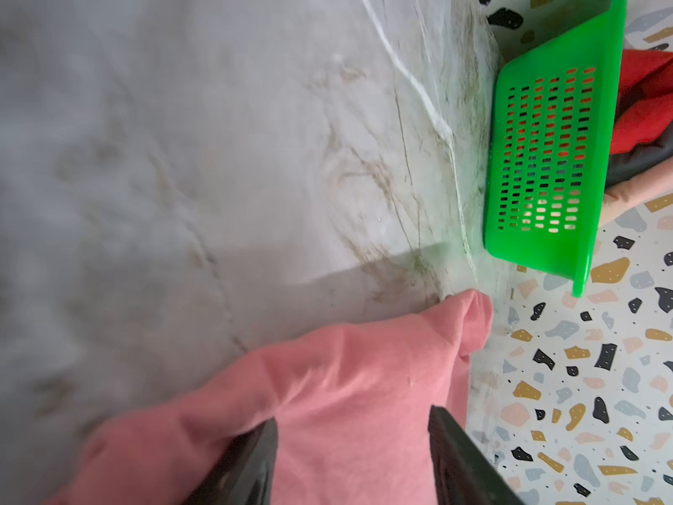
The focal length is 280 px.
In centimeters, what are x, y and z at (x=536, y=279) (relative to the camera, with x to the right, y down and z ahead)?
(42.8, 5.4, 57.8)

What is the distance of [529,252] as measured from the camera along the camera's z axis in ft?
0.922

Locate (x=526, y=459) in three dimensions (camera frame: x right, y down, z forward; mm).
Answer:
(444, 450, 617)

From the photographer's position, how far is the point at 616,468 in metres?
0.515

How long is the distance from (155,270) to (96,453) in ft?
0.127

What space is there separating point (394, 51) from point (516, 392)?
0.729 metres

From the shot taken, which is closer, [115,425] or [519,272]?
[115,425]

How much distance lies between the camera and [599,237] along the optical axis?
0.511m

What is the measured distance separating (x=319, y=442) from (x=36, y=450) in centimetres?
8.3

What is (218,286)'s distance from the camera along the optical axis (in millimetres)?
85

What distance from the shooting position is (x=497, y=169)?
0.964 feet

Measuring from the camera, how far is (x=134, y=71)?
2.64 inches

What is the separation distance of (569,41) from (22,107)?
34.5cm

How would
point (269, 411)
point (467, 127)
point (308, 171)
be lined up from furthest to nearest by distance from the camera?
point (467, 127) > point (308, 171) > point (269, 411)

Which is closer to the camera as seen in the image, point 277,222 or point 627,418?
point 277,222

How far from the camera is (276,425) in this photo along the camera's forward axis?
0.095 metres

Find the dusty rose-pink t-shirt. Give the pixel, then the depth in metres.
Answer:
(346, 371), 0.112 metres

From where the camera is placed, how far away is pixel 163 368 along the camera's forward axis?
0.247 ft
